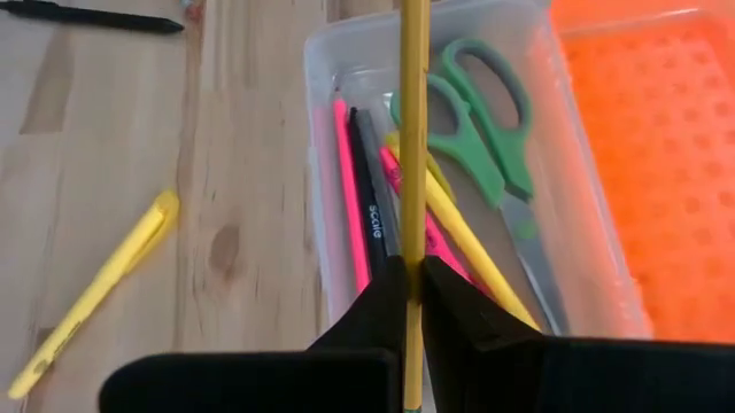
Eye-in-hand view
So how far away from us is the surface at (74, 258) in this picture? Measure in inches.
Roughly 8.7in.

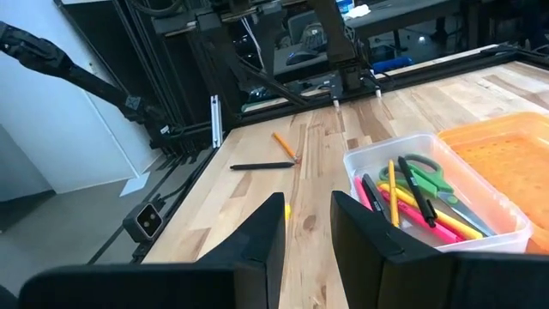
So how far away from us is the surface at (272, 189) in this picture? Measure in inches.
Roughly 18.5in.

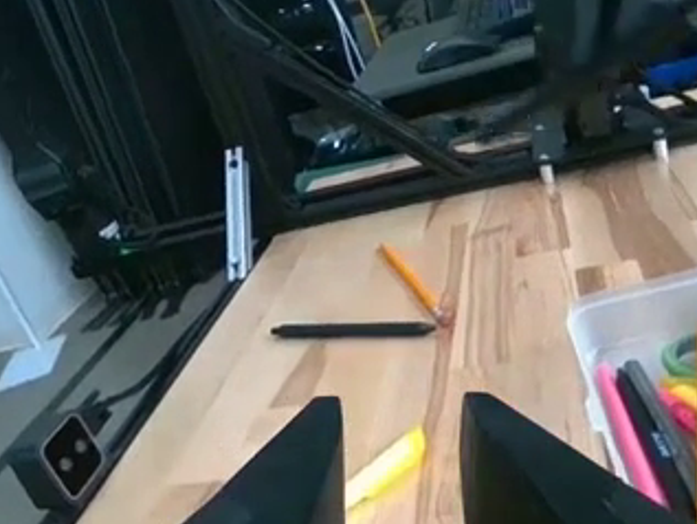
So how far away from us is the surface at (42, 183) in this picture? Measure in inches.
Roughly 34.3in.

